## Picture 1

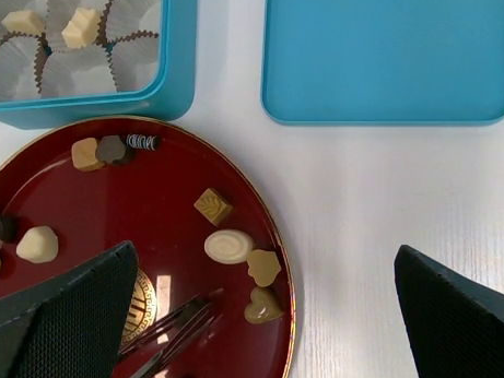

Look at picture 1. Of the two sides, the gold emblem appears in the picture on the left.
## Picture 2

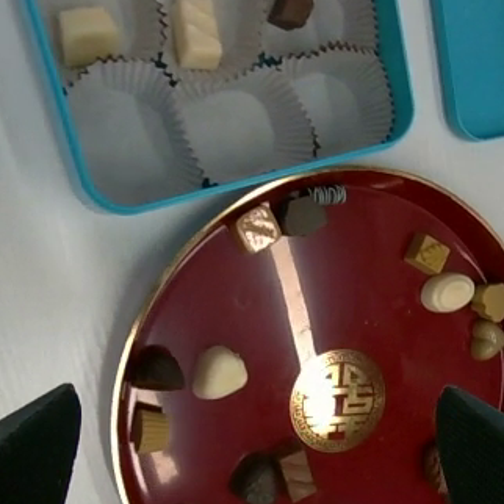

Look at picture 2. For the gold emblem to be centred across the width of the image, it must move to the left.
